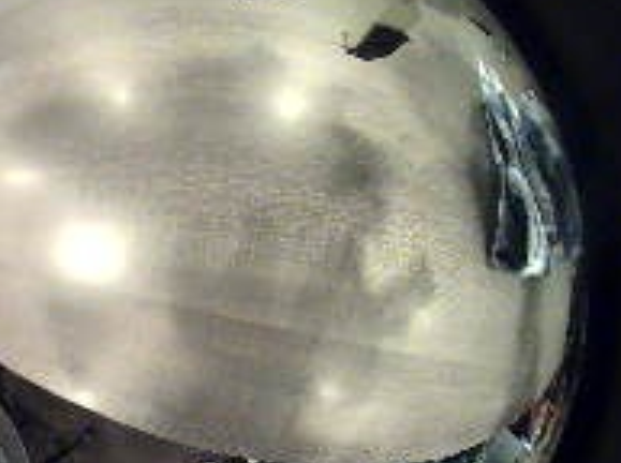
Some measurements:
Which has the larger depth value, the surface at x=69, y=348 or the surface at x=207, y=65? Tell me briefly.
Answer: It's the surface at x=207, y=65.
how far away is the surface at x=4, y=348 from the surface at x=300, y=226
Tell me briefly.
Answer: ~9.6 in
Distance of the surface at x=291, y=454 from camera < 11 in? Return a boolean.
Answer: true
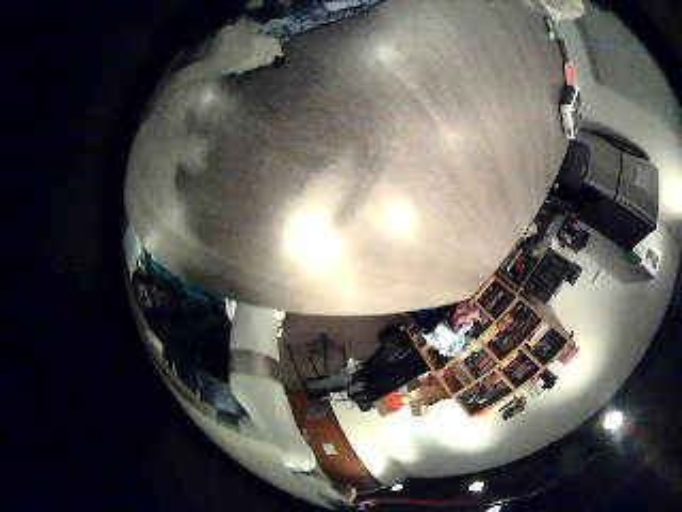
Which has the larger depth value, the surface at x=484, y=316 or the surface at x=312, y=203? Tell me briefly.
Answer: It's the surface at x=484, y=316.
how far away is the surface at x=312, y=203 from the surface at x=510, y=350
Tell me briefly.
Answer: ~90.8 in
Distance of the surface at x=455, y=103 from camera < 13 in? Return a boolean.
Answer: true
